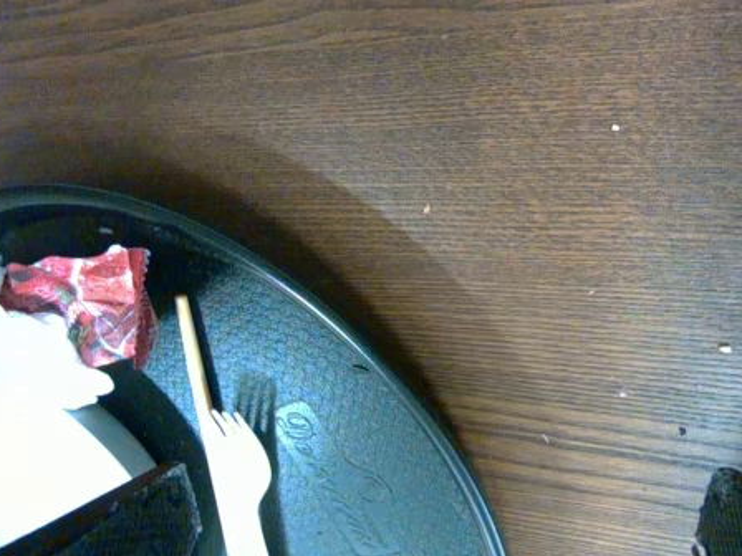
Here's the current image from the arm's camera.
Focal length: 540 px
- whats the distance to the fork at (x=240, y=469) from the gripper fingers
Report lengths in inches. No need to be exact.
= 8
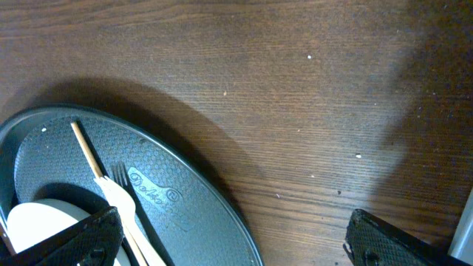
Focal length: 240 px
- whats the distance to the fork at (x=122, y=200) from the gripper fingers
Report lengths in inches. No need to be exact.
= 8
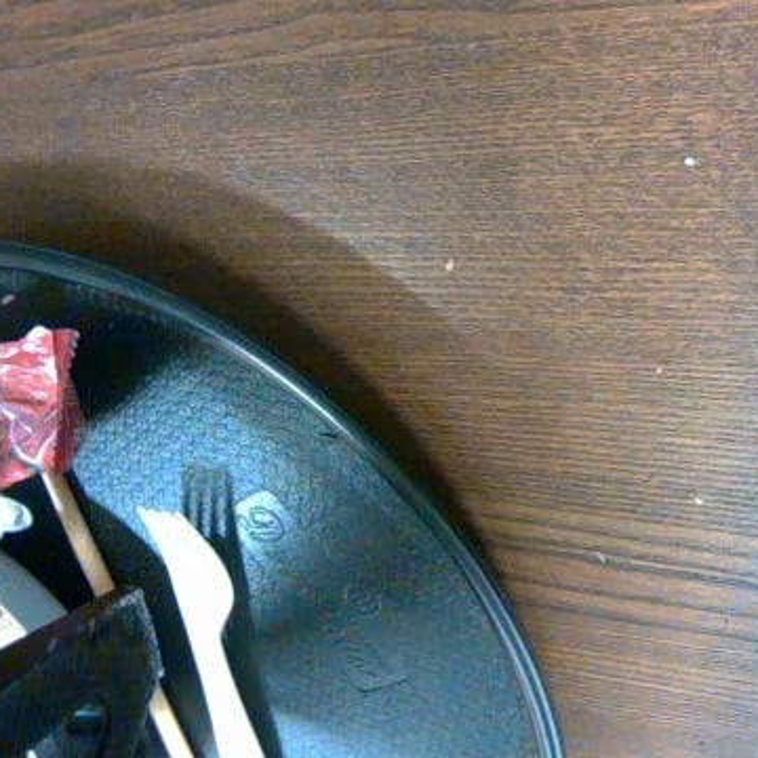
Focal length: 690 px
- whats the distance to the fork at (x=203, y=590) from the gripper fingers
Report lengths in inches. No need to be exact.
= 8
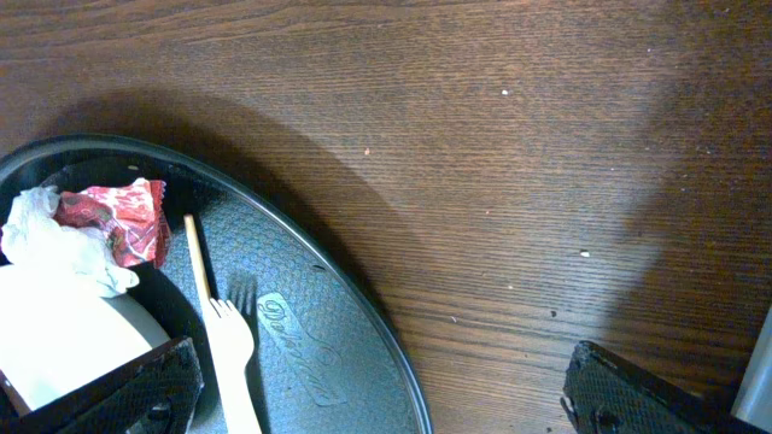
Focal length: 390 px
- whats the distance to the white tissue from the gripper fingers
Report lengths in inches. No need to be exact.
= 10
